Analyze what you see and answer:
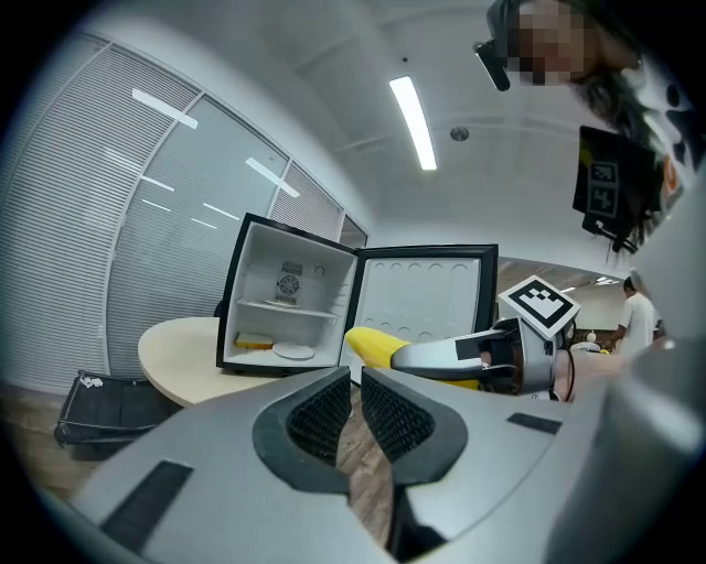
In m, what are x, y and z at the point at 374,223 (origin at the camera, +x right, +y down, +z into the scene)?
(0.401, -1.201, 3.222)

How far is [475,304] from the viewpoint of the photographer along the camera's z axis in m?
0.32

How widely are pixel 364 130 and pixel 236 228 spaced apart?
221.3 cm

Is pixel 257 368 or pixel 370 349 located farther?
pixel 257 368

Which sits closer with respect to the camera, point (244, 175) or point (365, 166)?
point (244, 175)

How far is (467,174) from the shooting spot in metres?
2.25

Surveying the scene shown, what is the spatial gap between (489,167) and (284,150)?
9.762 feet

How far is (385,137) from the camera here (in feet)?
6.21

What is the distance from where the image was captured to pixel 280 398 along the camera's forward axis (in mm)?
64

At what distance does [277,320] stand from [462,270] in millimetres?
672

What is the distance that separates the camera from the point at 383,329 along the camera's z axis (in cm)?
46.9

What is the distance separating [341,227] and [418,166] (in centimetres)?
172.9

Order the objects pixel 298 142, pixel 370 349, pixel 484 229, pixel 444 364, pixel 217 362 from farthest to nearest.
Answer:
pixel 484 229, pixel 298 142, pixel 217 362, pixel 370 349, pixel 444 364

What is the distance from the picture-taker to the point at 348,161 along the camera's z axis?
7.630ft

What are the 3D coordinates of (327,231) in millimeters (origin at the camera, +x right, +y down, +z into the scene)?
(-374, -695, 2202)

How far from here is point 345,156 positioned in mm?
2265

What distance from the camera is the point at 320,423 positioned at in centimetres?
7.2
